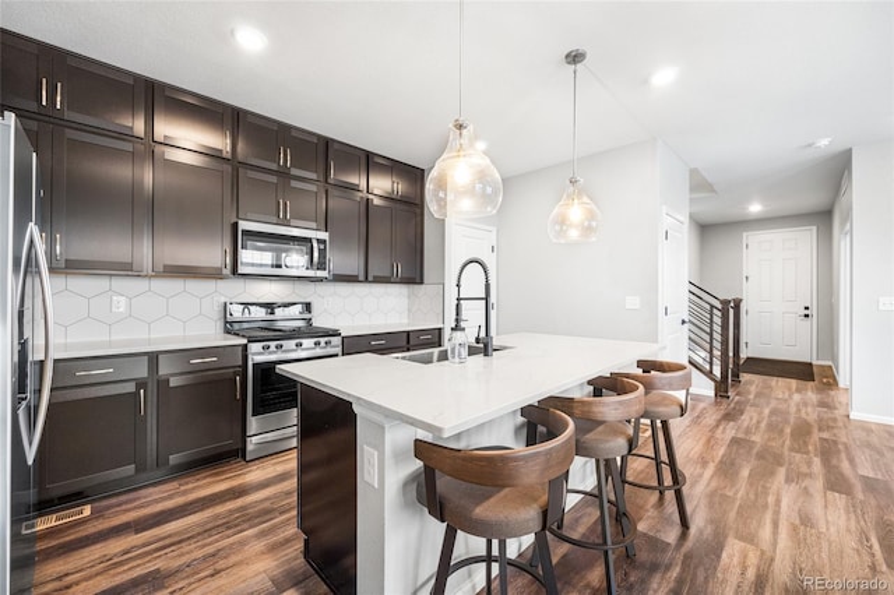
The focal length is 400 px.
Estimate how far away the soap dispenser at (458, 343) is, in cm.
204.7
